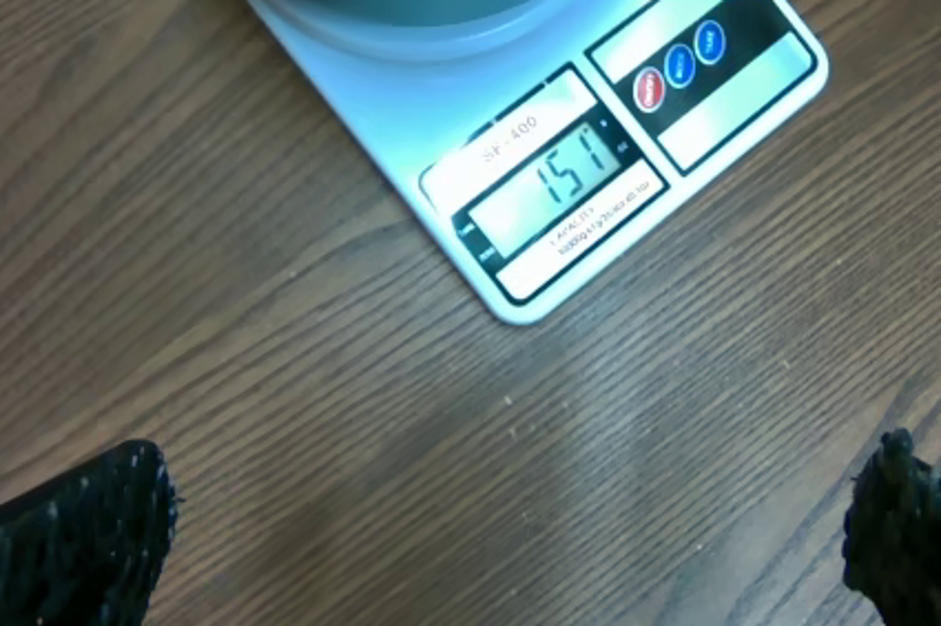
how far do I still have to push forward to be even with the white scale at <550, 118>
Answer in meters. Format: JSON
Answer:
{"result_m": 0.168}
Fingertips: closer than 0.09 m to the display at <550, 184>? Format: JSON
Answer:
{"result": false}
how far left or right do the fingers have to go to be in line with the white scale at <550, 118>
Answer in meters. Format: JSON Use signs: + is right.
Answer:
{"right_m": 0.009}
